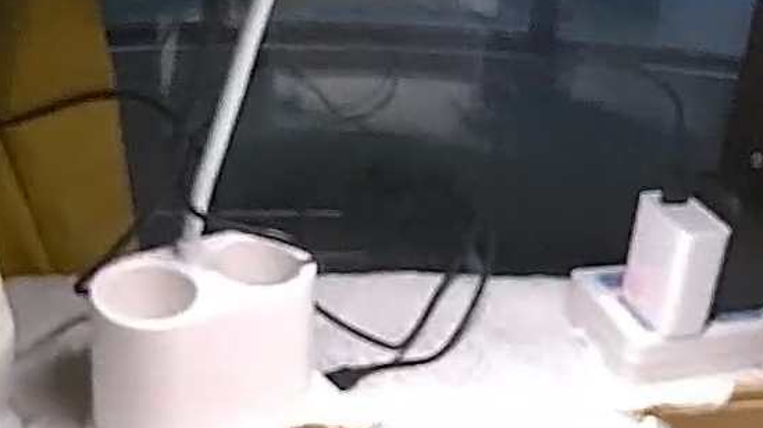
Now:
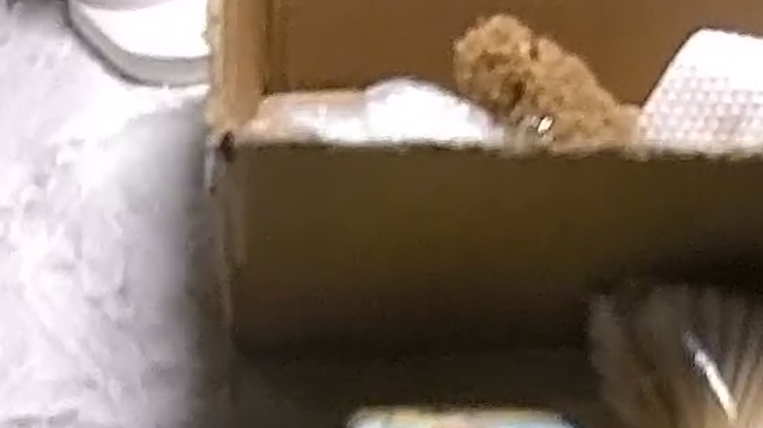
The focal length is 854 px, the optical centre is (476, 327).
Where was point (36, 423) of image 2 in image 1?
out of view
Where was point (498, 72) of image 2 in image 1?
out of view
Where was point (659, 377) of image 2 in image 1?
out of view
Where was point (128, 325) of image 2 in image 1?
out of view
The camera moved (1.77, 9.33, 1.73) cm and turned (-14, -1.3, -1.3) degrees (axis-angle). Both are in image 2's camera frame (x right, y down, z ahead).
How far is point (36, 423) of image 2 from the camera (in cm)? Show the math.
In image 1: out of view, so can't triangulate
Depth ≈ 17.4 cm
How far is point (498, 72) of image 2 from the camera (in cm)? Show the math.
In image 1: out of view, so can't triangulate
Depth ≈ 21.2 cm
